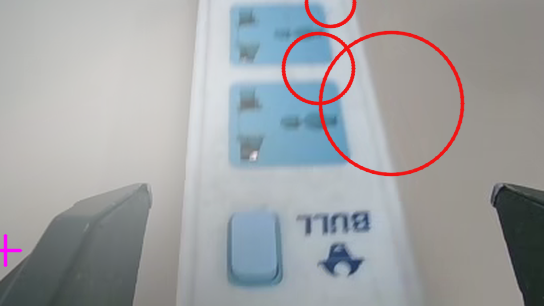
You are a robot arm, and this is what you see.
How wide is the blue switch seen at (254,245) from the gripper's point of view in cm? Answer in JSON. {"estimate_cm": 1.2}
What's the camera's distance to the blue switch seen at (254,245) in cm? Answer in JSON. {"estimate_cm": 11.7}
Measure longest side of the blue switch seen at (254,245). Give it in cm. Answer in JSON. {"estimate_cm": 1.7}
